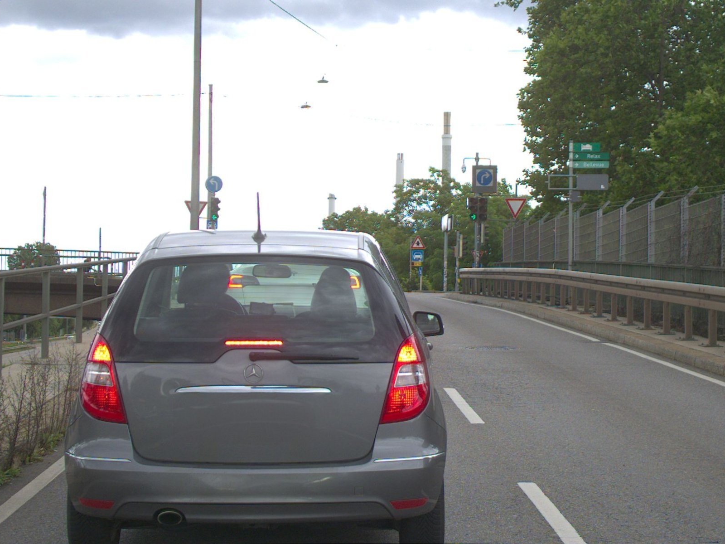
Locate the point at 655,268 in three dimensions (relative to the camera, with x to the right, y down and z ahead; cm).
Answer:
(529, -6, 2803)

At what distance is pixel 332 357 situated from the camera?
22.2 feet

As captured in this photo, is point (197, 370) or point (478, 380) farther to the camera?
point (478, 380)

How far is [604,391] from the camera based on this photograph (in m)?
15.9

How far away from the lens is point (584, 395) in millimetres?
15431

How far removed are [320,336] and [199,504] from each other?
94 cm

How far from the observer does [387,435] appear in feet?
22.4

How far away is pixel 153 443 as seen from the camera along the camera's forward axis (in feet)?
22.2

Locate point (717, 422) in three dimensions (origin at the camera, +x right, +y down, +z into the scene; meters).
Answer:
(3.06, 1.29, 13.35)

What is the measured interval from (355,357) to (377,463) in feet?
1.54

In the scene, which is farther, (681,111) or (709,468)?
(681,111)

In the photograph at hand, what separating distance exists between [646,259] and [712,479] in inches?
796

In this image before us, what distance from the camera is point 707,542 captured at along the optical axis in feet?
26.5

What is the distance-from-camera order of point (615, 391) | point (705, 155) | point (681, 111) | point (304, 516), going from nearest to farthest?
point (304, 516)
point (615, 391)
point (705, 155)
point (681, 111)

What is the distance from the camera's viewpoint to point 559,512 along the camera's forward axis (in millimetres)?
8826

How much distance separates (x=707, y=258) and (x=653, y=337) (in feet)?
9.81

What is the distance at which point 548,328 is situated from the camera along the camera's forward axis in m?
27.7

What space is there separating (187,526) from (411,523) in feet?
3.20

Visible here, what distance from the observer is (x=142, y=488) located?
6689 millimetres

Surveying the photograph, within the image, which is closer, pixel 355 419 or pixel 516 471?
pixel 355 419

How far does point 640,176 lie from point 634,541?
29927 millimetres

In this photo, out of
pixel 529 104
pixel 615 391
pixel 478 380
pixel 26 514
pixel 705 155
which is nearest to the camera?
pixel 26 514

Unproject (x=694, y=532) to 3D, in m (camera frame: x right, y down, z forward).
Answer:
(1.80, 1.40, 8.41)
